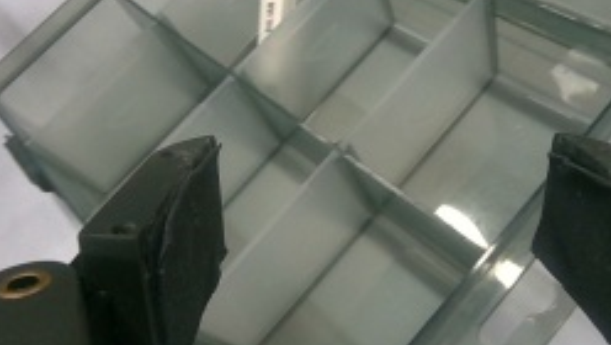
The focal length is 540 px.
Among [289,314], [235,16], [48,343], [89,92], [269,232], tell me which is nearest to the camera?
[48,343]

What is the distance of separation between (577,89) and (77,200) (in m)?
0.17

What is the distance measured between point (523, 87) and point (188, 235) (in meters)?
0.14

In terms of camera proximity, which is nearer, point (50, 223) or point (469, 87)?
point (469, 87)

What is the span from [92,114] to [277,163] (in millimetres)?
69

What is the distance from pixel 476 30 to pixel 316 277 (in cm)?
9.1

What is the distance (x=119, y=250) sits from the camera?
0.07 metres

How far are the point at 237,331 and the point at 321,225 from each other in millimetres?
39

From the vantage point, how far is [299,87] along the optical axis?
19.3 cm

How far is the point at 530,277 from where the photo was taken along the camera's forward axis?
14.9cm

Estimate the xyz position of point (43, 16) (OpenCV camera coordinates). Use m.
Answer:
(-0.143, -0.086, 0.305)

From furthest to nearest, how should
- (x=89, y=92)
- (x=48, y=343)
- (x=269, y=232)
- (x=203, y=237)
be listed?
(x=89, y=92)
(x=269, y=232)
(x=203, y=237)
(x=48, y=343)

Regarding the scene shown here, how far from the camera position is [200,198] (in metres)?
0.09

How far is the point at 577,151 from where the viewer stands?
89 mm

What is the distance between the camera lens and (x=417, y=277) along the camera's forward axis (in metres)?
0.16

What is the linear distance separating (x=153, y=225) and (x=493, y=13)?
0.13 m

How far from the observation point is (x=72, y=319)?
64mm

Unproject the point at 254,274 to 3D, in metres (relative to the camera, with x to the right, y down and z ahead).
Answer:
(-0.013, 0.028, 0.146)

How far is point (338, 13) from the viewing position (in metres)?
0.19

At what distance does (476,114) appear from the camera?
18.0 cm

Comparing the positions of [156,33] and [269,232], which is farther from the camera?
[156,33]

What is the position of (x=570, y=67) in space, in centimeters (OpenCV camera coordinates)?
(8.9, -3.5, 17.4)

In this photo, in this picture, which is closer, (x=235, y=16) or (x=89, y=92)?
(x=89, y=92)
